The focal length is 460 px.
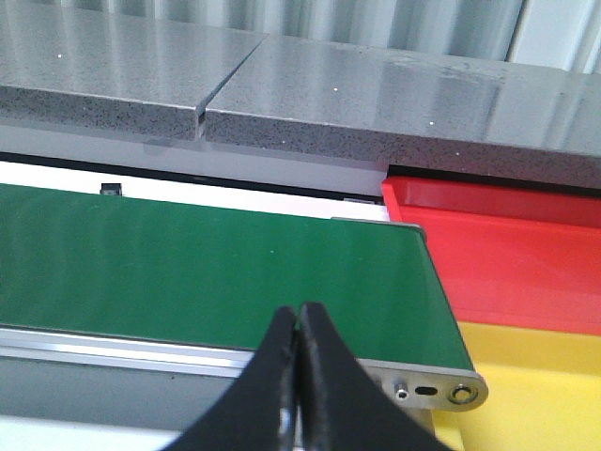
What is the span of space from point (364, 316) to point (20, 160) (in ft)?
1.608

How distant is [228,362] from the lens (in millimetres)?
247

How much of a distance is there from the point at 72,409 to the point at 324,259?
17.8 centimetres

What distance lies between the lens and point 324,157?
53.7 centimetres

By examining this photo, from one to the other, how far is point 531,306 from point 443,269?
80 mm

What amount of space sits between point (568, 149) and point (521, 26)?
0.621 meters

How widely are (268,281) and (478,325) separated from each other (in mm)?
162

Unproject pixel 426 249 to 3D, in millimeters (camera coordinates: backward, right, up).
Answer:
(-353, 99, -27)

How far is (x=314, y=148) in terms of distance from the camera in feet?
1.718

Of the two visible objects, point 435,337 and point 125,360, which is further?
point 435,337

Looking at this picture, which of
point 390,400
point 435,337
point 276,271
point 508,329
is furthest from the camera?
point 508,329

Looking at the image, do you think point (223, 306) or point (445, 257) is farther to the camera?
point (445, 257)

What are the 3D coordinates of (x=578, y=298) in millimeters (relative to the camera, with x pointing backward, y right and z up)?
(-432, 260, -78)

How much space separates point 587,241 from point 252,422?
570 millimetres

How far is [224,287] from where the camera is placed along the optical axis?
11.34 inches

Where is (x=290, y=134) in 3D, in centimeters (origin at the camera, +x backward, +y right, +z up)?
(-51.7, -0.8, 8.9)

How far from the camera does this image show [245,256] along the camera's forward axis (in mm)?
319

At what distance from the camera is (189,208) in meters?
0.368

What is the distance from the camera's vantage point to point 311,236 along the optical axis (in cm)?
35.0

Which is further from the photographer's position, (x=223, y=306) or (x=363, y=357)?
(x=223, y=306)

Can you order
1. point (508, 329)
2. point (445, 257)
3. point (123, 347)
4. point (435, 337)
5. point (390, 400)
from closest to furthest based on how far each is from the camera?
point (390, 400) < point (123, 347) < point (435, 337) < point (508, 329) < point (445, 257)

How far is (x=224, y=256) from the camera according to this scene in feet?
1.042

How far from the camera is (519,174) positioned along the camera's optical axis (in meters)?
0.522
